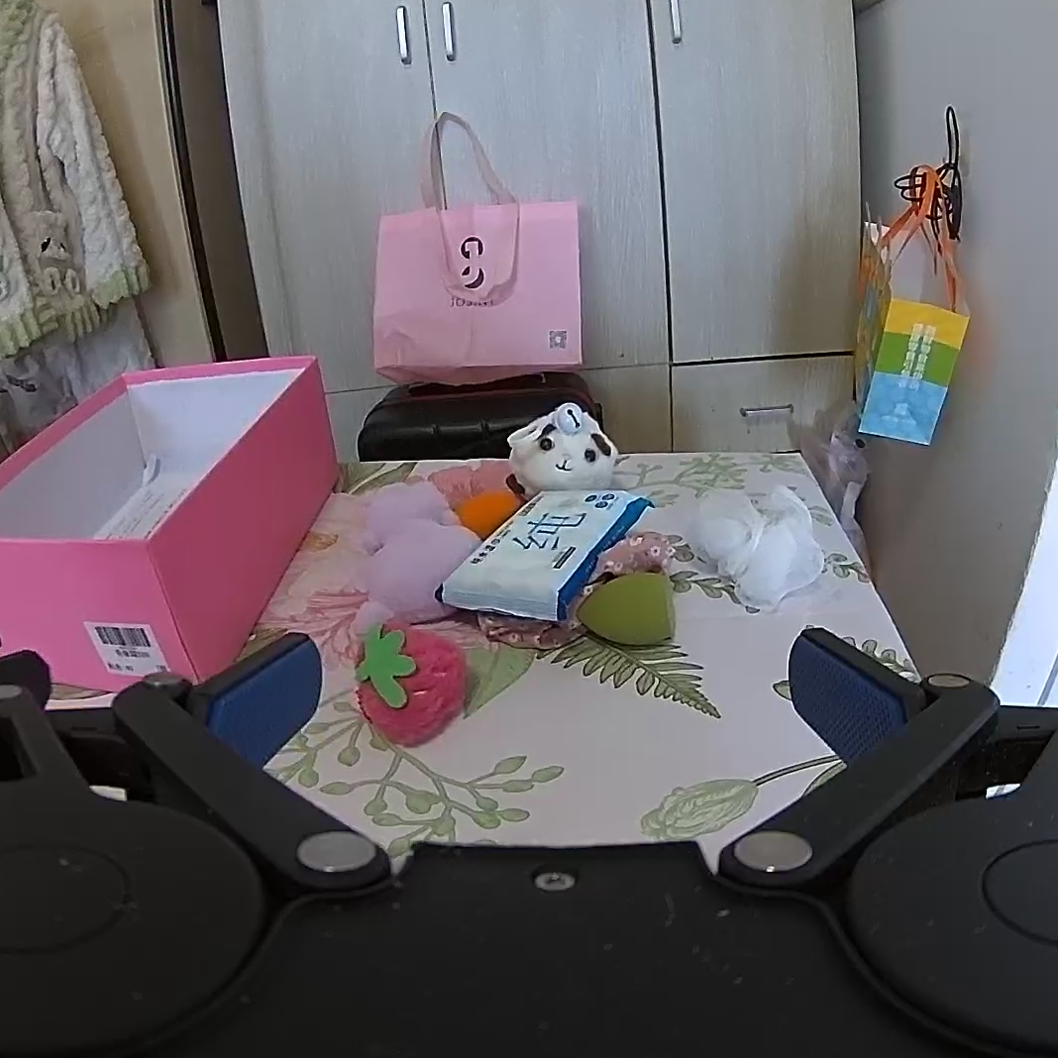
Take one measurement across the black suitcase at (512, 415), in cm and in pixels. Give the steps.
Real size ≈ 36.3 cm
Edge pixels: (361, 429), (602, 408)
Size in the image = √((602 - 361)² + (429 - 408)²) = 242 px
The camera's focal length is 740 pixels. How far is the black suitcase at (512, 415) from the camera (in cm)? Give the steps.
Distance from the camera = focal length · real size / size in the image = 740 · 36.3 / 242 = 111.0 cm
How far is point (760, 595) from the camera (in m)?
0.422
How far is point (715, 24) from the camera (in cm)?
98.2
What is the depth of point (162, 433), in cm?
60.1
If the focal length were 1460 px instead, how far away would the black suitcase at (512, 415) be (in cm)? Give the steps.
Distance from the camera = focal length · real size / size in the image = 1460 · 36.3 / 242 = 219.0 cm
